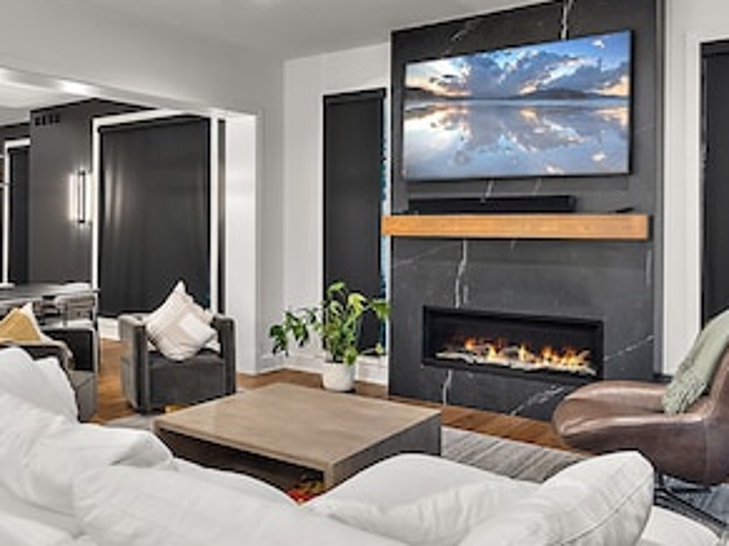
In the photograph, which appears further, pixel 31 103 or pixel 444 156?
pixel 31 103

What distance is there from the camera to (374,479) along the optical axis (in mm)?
2442

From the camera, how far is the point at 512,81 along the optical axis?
16.8 feet

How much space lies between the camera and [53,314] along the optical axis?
5817mm

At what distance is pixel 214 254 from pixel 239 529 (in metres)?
5.37

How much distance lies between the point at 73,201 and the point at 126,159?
1002 millimetres

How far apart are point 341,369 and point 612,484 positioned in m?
4.25

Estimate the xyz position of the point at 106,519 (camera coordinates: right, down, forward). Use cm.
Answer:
(-50, 47, 144)

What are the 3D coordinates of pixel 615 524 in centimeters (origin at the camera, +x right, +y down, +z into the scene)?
(46, 46, 154)

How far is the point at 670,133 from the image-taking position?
4.87 metres

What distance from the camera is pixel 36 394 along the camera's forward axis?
2352 millimetres

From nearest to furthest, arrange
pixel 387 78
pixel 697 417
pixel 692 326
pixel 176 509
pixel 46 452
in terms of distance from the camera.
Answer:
1. pixel 176 509
2. pixel 46 452
3. pixel 697 417
4. pixel 692 326
5. pixel 387 78

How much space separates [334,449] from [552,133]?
282 cm

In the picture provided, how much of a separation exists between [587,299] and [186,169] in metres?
3.96

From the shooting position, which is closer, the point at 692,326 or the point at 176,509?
the point at 176,509

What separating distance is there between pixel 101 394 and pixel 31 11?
2707 mm

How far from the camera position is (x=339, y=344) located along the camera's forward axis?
5807 mm

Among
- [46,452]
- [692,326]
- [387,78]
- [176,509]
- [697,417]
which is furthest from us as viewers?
[387,78]

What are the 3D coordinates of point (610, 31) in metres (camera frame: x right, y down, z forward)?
(1.46, -1.48, 4.81)

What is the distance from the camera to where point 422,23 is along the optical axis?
5425 millimetres

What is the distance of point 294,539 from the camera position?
4.23 ft

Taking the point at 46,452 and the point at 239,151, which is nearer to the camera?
the point at 46,452

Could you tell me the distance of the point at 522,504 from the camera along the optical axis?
1528mm
